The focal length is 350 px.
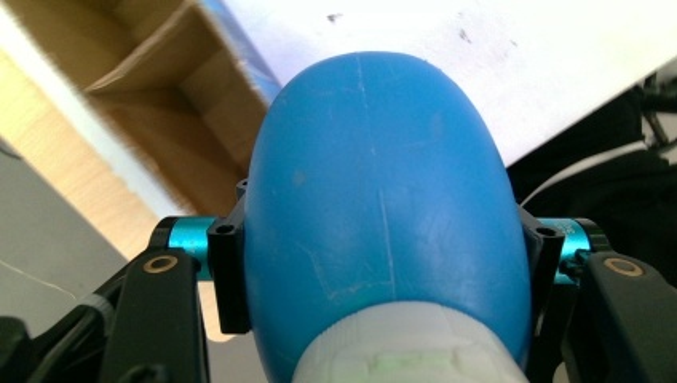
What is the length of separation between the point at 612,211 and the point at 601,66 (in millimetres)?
201

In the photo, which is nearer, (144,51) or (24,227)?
(144,51)

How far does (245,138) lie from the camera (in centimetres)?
39.7

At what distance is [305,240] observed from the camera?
70 mm

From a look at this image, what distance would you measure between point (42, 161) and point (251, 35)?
28.0 centimetres

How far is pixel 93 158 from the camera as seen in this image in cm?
39.4

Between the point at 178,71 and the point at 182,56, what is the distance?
3.4cm

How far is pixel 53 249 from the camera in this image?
1094 mm

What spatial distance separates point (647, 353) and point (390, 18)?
0.377m

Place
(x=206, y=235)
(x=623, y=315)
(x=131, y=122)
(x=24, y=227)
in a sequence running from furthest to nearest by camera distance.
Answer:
(x=24, y=227) > (x=131, y=122) > (x=206, y=235) > (x=623, y=315)

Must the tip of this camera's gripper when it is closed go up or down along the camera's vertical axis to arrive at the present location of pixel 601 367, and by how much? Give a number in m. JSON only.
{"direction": "down", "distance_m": 0.026}

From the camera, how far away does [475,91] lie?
1.294ft

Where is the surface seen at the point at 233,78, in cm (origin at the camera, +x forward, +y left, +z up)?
(37.9, 11.5, 12.4)

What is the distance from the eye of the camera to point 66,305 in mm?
1149

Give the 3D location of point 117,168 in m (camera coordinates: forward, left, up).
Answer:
(0.398, 0.256, 0.027)

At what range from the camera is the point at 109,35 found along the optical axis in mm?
322

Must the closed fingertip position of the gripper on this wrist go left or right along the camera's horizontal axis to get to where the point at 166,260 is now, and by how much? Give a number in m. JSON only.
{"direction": "left", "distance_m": 0.048}

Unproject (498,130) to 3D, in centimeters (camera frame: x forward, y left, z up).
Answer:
(40.8, -18.9, 7.3)

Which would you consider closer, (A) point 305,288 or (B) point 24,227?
(A) point 305,288

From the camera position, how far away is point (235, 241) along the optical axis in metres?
0.082

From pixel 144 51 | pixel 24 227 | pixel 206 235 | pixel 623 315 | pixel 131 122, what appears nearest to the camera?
pixel 623 315

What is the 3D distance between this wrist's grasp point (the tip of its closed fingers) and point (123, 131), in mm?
208

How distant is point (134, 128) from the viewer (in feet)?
0.837

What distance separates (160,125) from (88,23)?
11.5 centimetres

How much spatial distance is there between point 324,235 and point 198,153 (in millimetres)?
291

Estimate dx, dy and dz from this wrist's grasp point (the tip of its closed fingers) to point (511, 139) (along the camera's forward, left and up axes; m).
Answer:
(0.299, -0.197, 0.070)
